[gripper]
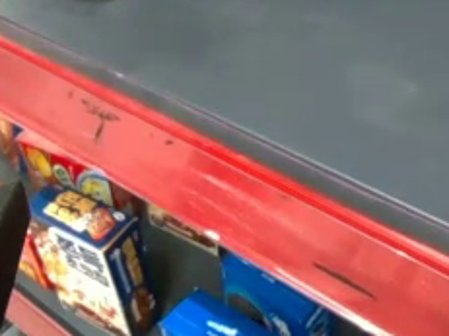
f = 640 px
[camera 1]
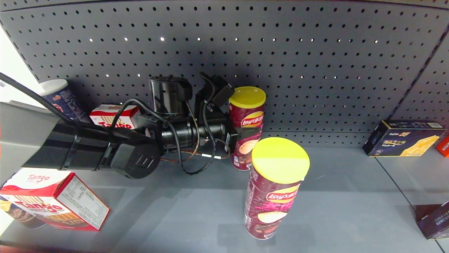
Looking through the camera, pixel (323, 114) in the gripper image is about 26.9 cm away.
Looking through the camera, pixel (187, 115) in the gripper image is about 28.1 cm away.
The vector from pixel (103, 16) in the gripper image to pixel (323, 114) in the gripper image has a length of 14.4 cm.
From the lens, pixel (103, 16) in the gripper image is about 34.7 cm away.
